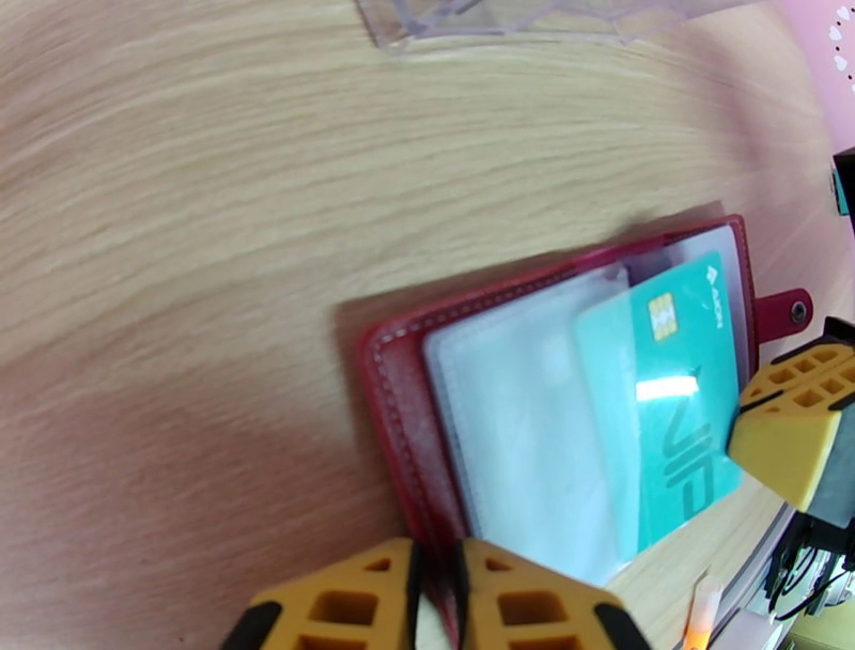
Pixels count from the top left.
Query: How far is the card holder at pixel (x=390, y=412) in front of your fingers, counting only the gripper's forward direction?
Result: 10 millimeters
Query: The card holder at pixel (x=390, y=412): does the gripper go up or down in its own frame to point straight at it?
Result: up
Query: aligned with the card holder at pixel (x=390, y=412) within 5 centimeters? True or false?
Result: true
